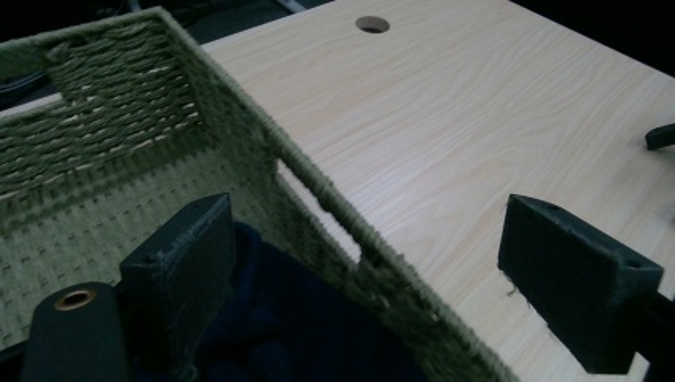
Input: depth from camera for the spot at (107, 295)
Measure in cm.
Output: 6.1 cm
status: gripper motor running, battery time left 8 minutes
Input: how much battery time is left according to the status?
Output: 8 minutes
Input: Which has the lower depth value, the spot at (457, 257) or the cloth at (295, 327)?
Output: the cloth at (295, 327)
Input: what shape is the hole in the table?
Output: round
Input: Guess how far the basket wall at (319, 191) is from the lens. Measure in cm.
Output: 16.6 cm
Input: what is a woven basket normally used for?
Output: it's normally used for storing or carrying things.
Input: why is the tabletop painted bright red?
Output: it isn't red, it's a light wood color.
